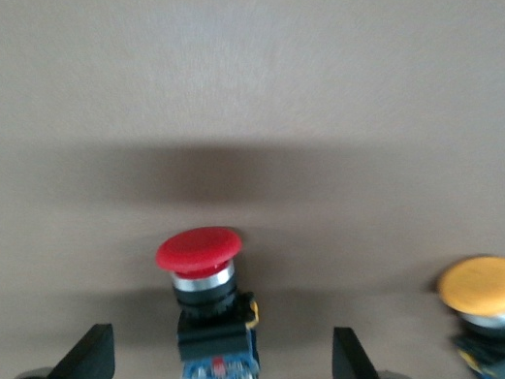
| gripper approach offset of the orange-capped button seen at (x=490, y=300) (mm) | 7 |
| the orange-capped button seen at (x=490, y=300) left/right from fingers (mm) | right: 121 |
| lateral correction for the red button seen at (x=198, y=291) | left |
